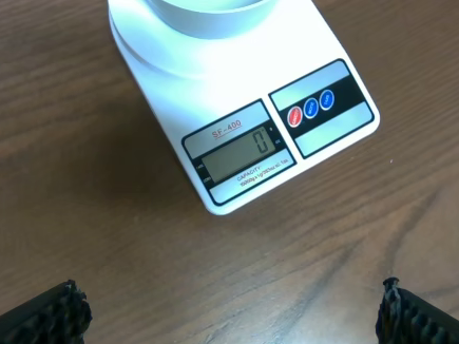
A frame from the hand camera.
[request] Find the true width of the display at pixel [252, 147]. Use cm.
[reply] It's about 2.0 cm across.
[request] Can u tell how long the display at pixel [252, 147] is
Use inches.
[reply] Best guess, 2.0 in.
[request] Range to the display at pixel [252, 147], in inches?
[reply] I'd estimate 9.8 in.
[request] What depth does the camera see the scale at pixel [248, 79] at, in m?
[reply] 0.253 m, roughly.
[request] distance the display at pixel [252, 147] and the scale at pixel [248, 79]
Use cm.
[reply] Best guess: 5.1 cm.
